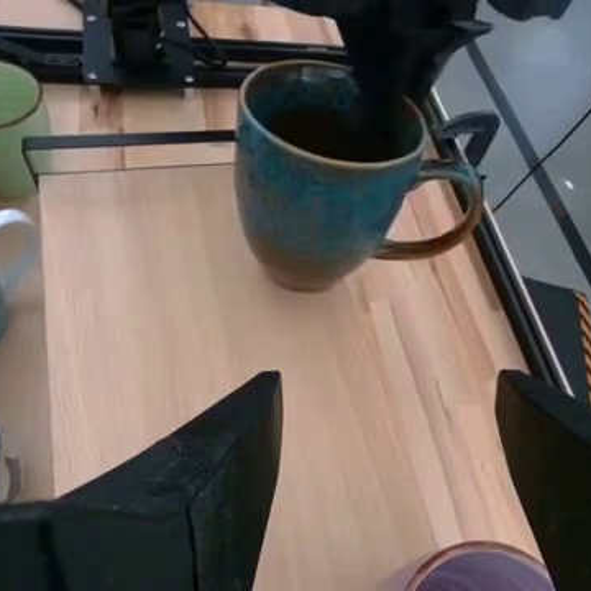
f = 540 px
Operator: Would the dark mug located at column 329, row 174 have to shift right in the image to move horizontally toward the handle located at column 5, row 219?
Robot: No.
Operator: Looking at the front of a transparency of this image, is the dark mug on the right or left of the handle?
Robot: Right.
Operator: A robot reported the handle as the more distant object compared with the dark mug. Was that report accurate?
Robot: Yes.
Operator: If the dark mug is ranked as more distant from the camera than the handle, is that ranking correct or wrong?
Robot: Wrong.
